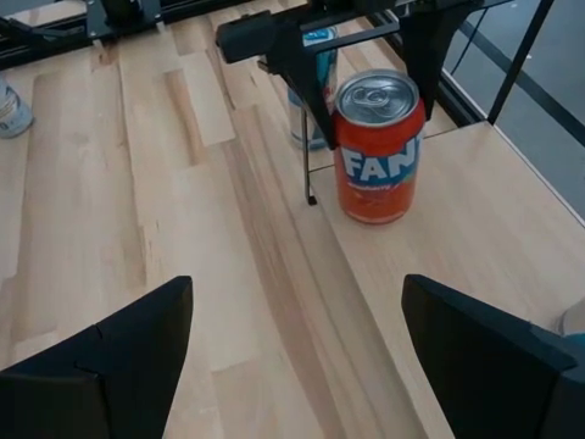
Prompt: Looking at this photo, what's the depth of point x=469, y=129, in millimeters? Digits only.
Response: 412

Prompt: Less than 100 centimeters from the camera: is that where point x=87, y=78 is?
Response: yes

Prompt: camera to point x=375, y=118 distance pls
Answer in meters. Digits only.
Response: 0.259

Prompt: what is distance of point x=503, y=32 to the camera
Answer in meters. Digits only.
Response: 1.934

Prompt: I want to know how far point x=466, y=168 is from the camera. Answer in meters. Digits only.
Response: 0.385

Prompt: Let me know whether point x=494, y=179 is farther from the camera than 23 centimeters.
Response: yes

